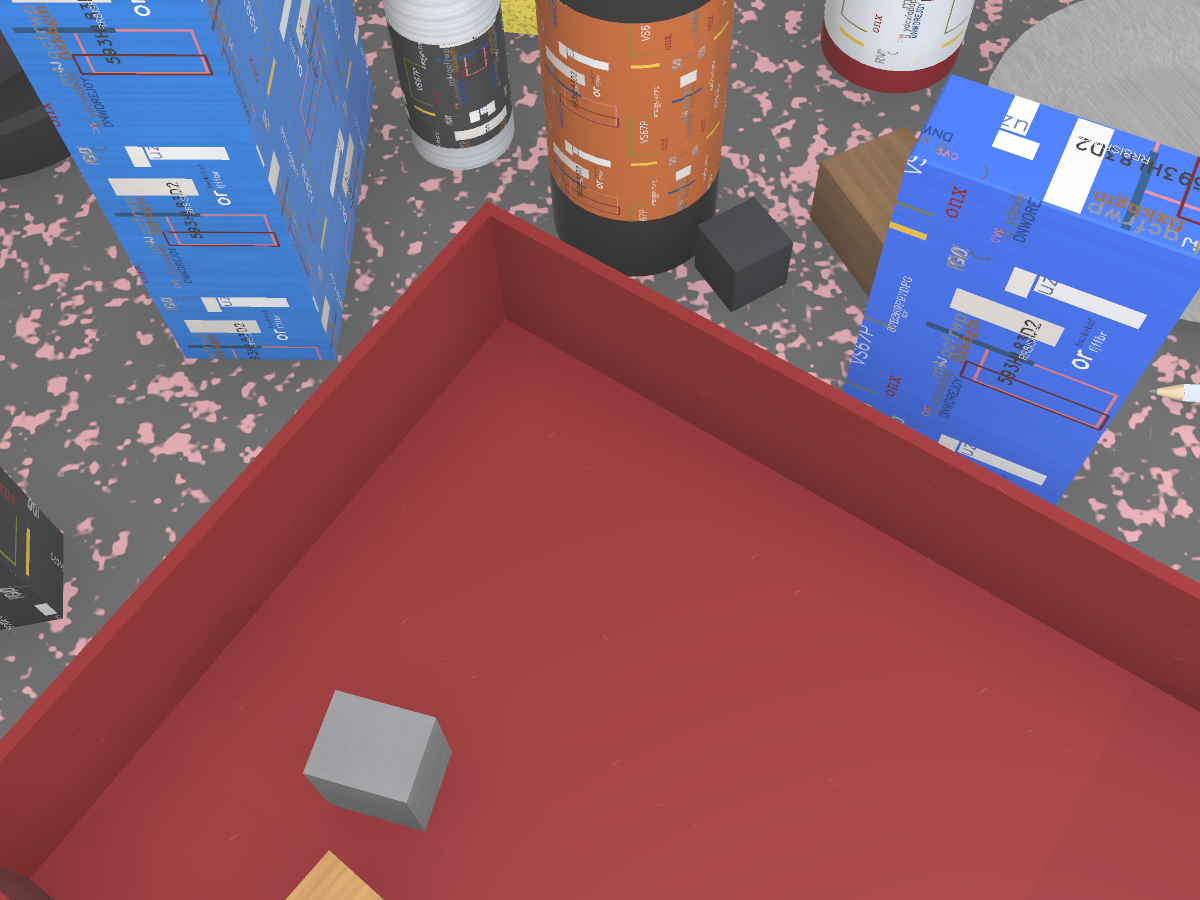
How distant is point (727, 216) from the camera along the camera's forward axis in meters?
0.563

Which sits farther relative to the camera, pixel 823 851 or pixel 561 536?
pixel 561 536

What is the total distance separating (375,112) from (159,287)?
0.167 metres

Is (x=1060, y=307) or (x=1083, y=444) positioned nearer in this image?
(x=1060, y=307)

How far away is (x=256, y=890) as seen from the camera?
0.458m

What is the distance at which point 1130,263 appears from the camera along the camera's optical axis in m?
0.392

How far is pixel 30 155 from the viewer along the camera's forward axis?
60.9 cm

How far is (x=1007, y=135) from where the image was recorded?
0.401 metres

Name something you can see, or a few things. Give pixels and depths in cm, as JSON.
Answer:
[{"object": "box", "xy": [1025, 282], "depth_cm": 42.1}]

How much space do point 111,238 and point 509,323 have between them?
0.195 metres

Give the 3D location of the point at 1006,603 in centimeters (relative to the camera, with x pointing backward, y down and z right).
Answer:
(-50.4, 6.0, 15.9)

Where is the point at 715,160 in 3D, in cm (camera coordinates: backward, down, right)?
(-54.9, -12.3, 4.9)

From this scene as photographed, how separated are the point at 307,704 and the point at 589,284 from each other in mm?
194

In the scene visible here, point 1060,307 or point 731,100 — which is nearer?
point 1060,307

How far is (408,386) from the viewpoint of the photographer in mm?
524

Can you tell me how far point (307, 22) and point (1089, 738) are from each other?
1.339ft

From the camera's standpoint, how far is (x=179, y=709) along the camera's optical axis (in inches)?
19.31

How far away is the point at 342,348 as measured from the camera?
57.0 centimetres
